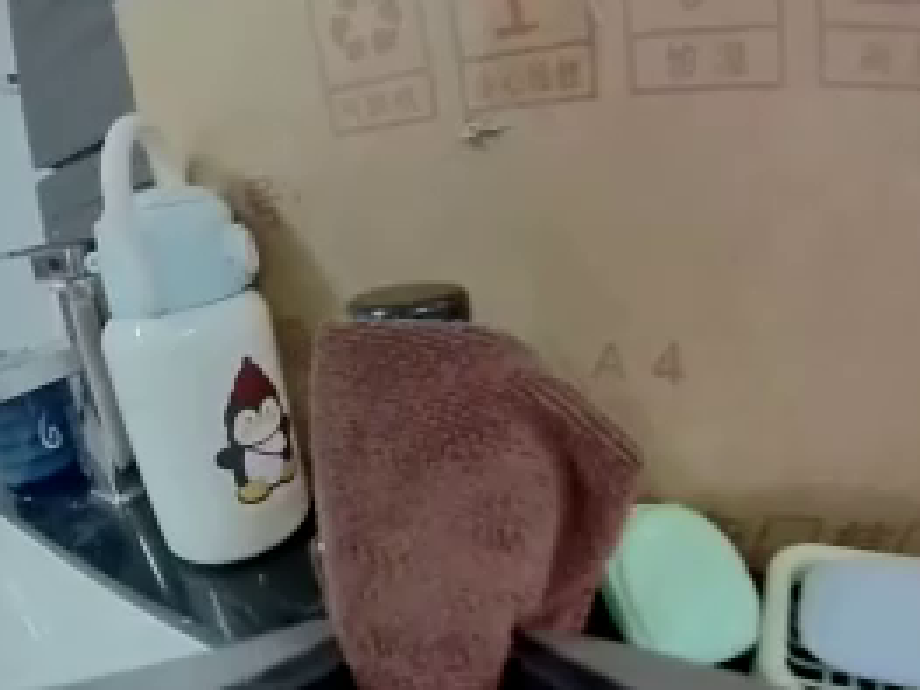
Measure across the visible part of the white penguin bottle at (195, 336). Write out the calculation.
Physical size: about 7.7 cm
Opposite edges: (106, 356), (271, 321)
Size in the image = sqrt((271 - 106)^2 + (356 - 321)^2) = 169 px
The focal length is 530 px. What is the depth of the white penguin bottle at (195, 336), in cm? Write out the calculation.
Distance = focal length * physical size / size in the image = 530 * 7.7 / 169 = 24.1 cm
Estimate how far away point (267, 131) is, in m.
0.222
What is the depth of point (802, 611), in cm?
15.7
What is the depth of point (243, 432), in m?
0.234
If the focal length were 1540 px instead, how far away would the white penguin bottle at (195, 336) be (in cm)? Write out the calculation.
Distance = focal length * physical size / size in the image = 1540 * 7.7 / 169 = 70.2 cm
